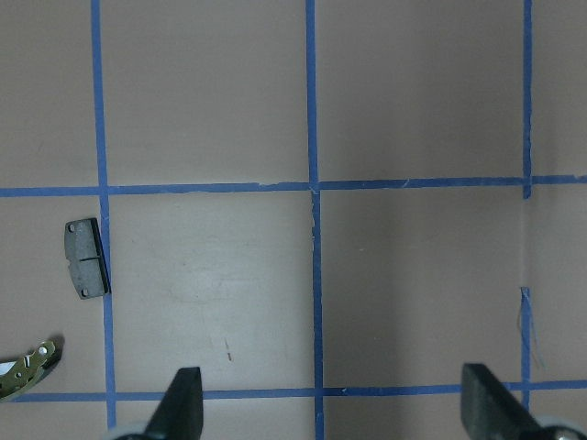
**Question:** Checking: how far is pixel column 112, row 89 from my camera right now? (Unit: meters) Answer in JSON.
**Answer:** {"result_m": 0.478}

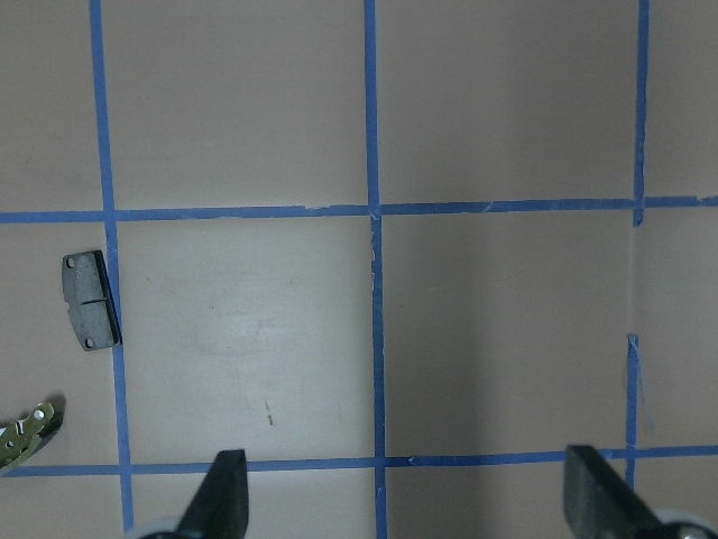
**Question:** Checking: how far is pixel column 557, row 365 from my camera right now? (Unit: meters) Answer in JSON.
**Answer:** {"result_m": 0.491}

